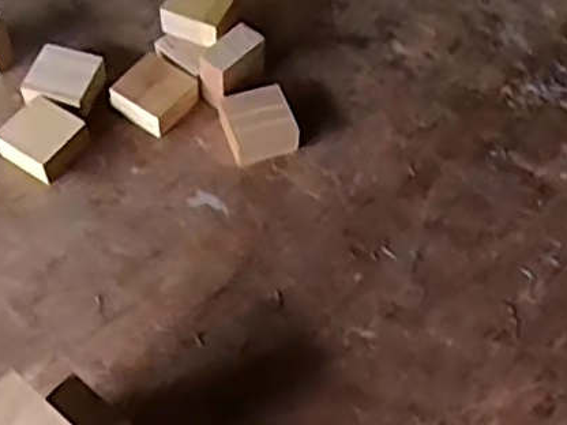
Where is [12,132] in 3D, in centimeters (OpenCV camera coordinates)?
(-24.6, -7.2, 71.2)

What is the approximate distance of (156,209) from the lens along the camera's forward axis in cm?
70.6

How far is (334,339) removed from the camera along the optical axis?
652 millimetres

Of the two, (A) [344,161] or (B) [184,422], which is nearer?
(B) [184,422]

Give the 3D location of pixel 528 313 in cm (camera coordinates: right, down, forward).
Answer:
(20.4, 8.5, 67.1)

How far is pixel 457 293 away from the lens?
675 mm

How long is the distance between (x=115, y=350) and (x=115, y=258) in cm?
8.6

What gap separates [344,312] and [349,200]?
113 mm

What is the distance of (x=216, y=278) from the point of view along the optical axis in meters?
0.677

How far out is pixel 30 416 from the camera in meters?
0.491

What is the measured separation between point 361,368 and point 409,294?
0.079 meters

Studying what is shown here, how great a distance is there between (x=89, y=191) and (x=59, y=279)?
9.0 centimetres

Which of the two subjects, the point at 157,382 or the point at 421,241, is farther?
the point at 421,241

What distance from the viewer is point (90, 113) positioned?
2.426ft

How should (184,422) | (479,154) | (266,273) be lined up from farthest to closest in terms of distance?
(479,154)
(266,273)
(184,422)

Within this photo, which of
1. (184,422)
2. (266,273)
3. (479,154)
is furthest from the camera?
(479,154)

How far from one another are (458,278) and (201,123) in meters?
0.281

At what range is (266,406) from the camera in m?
0.619

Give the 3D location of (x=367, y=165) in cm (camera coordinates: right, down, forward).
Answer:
(7.8, -4.4, 74.4)

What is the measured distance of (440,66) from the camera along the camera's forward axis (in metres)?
0.811

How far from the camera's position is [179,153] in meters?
0.741

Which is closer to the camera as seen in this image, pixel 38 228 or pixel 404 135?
pixel 38 228

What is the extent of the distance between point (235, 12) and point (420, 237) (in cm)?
27.6
